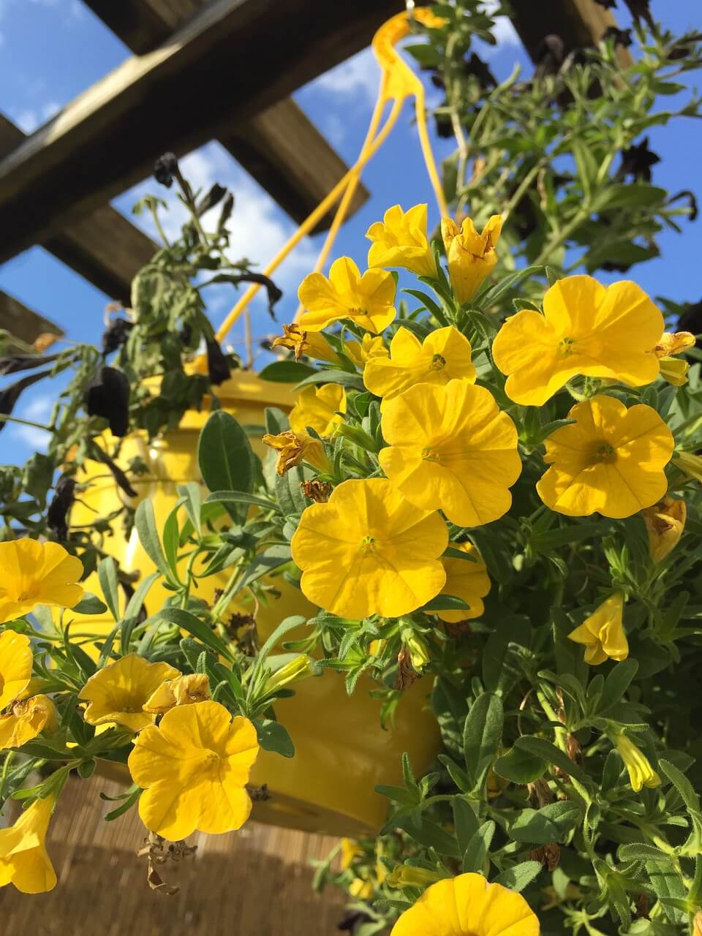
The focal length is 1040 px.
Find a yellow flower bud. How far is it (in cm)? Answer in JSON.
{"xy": [470, 254], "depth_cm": 26.9}
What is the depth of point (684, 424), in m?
0.304
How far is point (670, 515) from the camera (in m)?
0.267
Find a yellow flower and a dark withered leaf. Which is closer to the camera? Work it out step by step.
Yellow flower: pixel (578, 340), depth ≈ 24.2 cm
Dark withered leaf: pixel (110, 398), depth ≈ 35.0 cm
Depths: 24.2 < 35.0
Closer to the camera: yellow flower
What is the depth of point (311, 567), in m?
0.237
